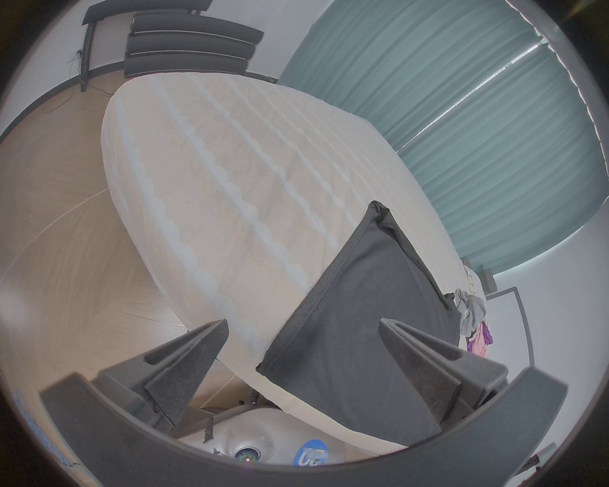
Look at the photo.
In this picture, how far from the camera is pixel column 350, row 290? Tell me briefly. Roughly 20.5 centimetres.
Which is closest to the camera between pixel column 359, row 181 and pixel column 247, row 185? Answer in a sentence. Pixel column 247, row 185 is in front.
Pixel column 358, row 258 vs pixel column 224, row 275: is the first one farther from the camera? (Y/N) Y.
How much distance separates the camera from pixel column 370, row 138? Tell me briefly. Around 72.1 centimetres.
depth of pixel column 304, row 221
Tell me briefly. Roughly 21.0 centimetres from the viewpoint.
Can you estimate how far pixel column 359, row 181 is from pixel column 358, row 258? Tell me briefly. Best guess: 21.5 centimetres.
